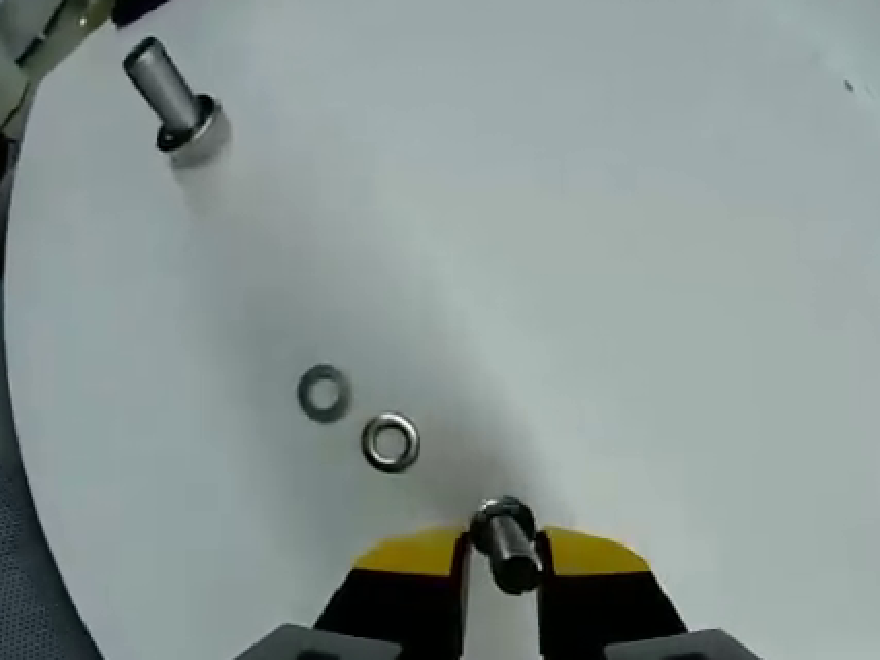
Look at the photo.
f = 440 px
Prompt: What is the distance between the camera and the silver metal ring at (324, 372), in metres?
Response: Around 0.142 m.

